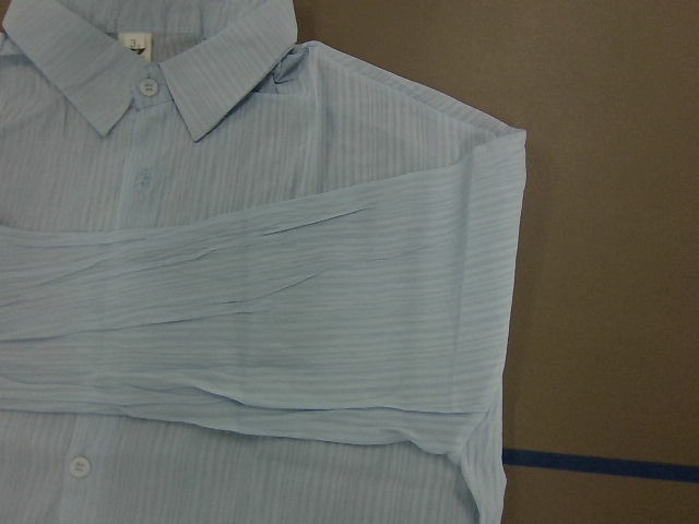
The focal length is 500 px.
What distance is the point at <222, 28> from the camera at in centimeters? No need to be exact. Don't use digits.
Thirty-six centimetres.
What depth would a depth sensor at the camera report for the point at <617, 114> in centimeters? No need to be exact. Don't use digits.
Thirty-five centimetres.
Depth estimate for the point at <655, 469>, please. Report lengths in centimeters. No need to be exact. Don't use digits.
Thirty-one centimetres.
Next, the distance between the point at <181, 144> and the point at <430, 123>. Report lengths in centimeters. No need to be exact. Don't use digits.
Seventeen centimetres.
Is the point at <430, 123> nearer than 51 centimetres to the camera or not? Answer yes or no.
Yes.
